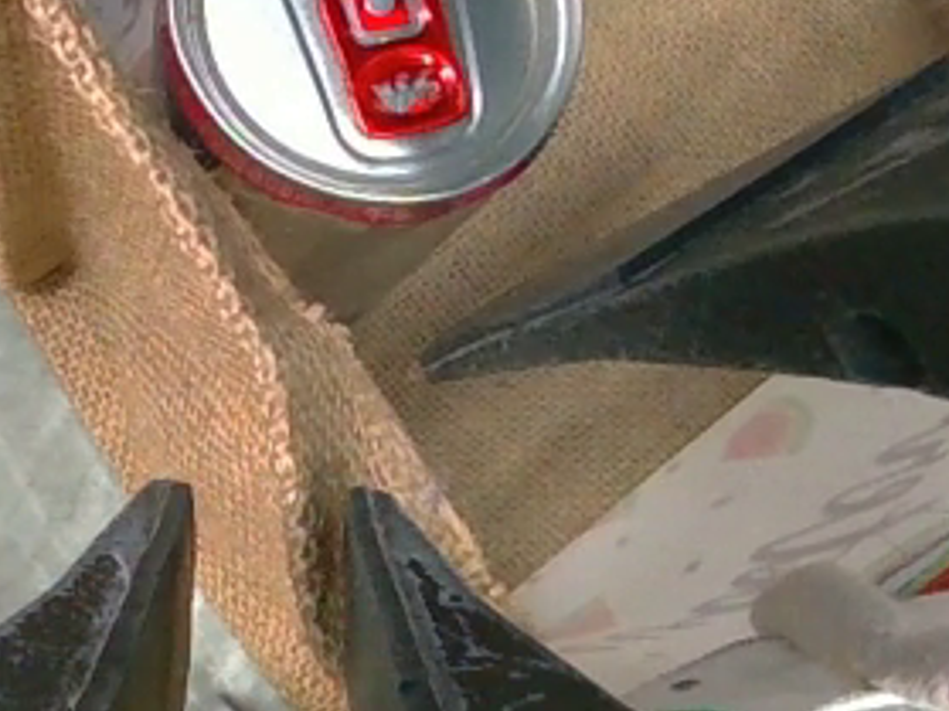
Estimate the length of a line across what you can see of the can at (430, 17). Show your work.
Physical span ≈ 5.1 cm
Endpoints: (161, 17), (579, 17)
Apparent span = 579 - 161 = 418 px
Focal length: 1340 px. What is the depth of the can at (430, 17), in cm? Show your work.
Depth = focal length × physical span / apparent span = 1340 × 5.1 / 418 = 16.3 cm
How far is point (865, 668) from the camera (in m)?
0.144
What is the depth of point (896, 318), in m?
0.108
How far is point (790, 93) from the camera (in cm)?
31.2
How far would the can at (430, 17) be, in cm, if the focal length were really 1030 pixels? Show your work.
Depth = focal length × physical span / apparent span = 1030 × 5.1 / 418 = 12.6 cm
